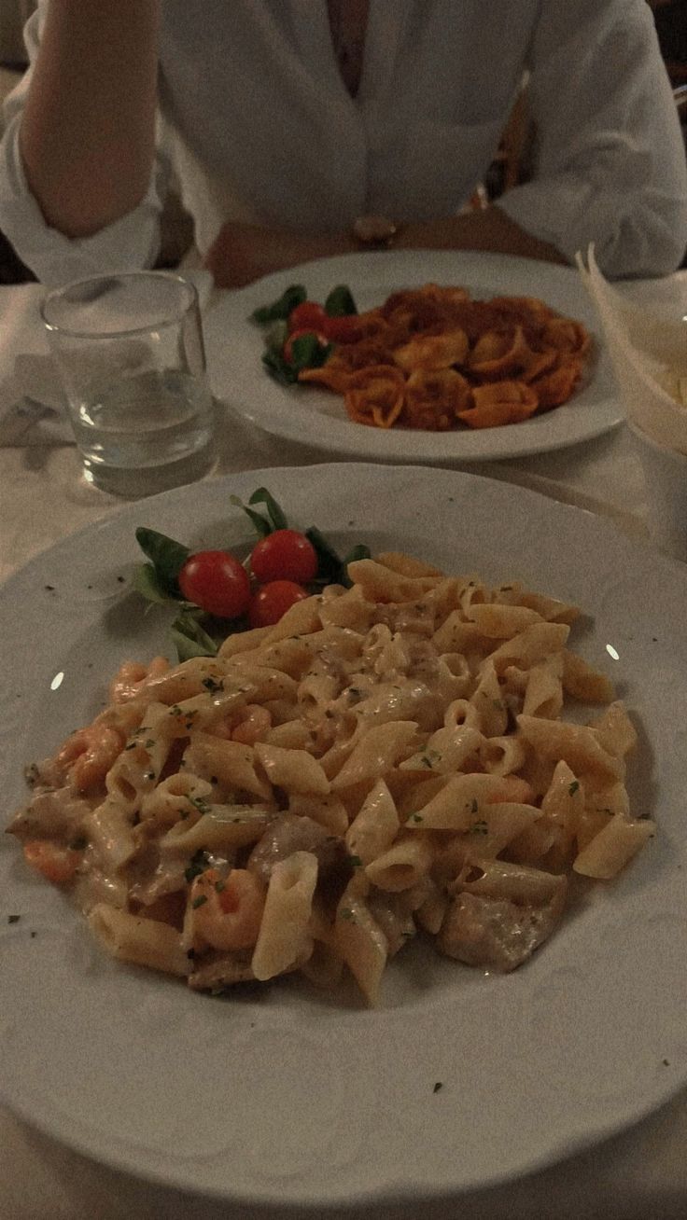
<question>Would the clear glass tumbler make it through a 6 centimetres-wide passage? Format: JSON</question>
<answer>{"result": false}</answer>
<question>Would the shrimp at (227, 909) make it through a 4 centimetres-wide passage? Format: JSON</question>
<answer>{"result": true}</answer>
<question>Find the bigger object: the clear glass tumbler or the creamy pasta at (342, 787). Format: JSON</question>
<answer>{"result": "creamy pasta"}</answer>
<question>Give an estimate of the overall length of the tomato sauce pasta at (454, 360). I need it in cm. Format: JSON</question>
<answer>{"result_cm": 17.5}</answer>
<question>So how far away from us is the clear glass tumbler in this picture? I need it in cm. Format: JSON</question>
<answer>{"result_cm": 78.0}</answer>
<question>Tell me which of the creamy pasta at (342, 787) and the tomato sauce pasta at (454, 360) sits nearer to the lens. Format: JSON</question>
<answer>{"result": "creamy pasta"}</answer>
